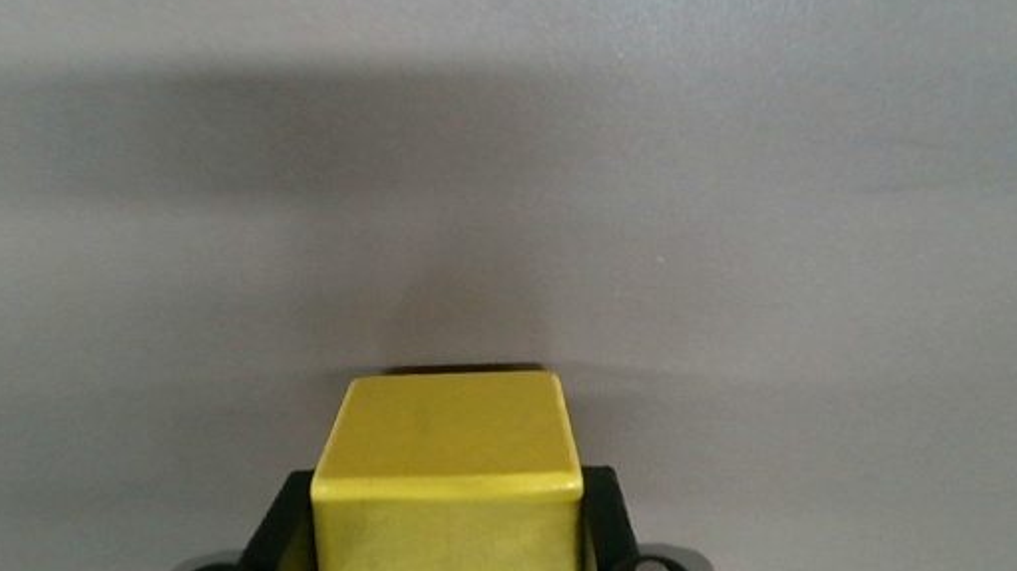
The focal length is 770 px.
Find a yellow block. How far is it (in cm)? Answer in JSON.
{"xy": [446, 486], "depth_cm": 13.7}
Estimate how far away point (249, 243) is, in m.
0.17
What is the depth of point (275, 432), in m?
0.19
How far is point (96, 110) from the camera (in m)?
0.17
